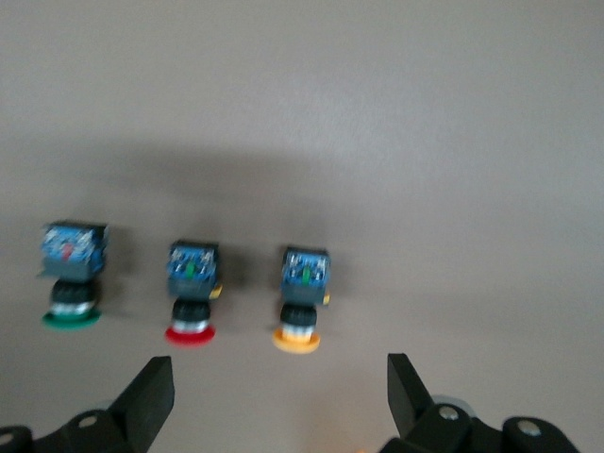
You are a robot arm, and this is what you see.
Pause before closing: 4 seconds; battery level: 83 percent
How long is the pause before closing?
4 seconds

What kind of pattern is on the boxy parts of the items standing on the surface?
They have a blue pattern with pale, circuit-like markings and a small coloured mark in the middle.

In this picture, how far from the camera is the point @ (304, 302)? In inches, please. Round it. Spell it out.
eleven inches

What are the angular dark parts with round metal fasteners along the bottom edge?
The gripper's fingers

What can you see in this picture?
Three small boxy items with round green, red and yellow ends, and two black gripper fingers.

